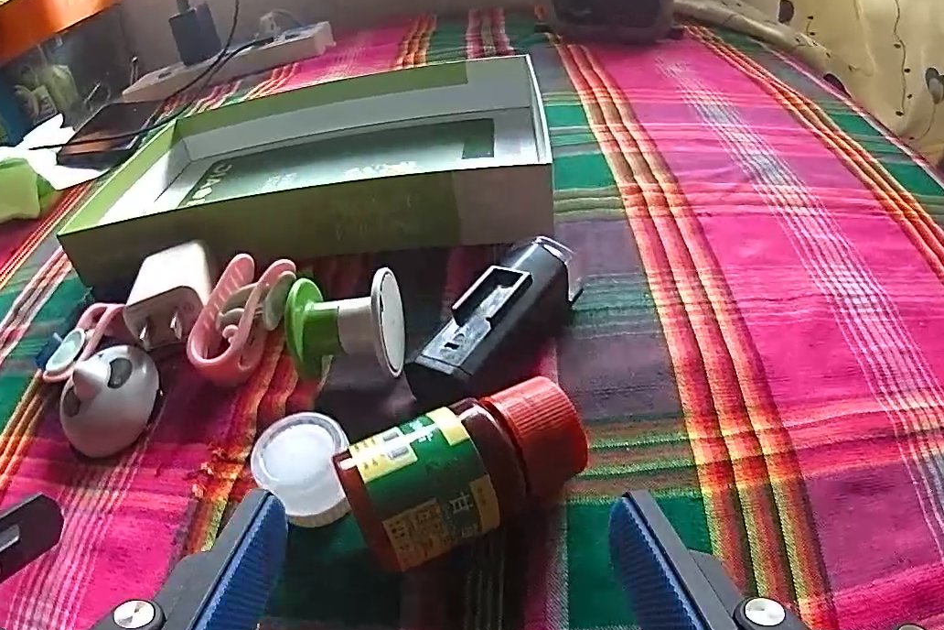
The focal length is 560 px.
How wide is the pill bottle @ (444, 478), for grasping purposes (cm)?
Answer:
~3.0 cm
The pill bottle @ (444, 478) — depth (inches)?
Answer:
~4.7 in
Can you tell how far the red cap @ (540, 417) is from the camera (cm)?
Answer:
~12.8 cm
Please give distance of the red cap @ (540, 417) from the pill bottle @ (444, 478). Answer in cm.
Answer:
~2.7 cm
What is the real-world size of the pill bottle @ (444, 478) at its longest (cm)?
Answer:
~5.6 cm
